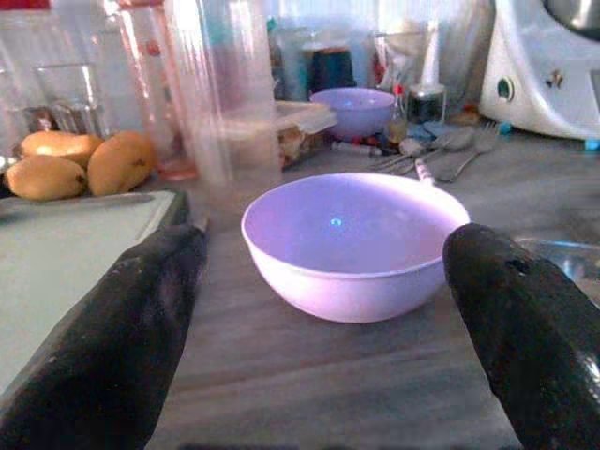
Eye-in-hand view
which farther the spot at pixel 36,189 vs the lilac bowl located at 353,241 = The spot at pixel 36,189
the spot at pixel 292,251 depth estimate = 26.5 centimeters
the spot at pixel 117,241 depth estimate = 31.6 centimeters
the spot at pixel 444,385 z-depth = 18.7 centimeters
